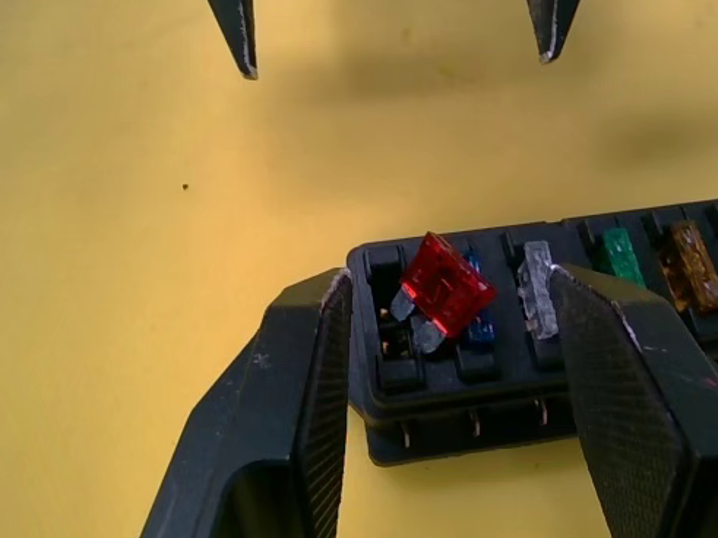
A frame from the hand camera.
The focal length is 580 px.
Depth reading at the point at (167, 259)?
15.4 centimetres

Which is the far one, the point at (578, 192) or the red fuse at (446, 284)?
the point at (578, 192)

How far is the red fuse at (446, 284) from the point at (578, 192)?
6.5 centimetres

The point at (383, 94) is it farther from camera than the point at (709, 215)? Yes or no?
yes

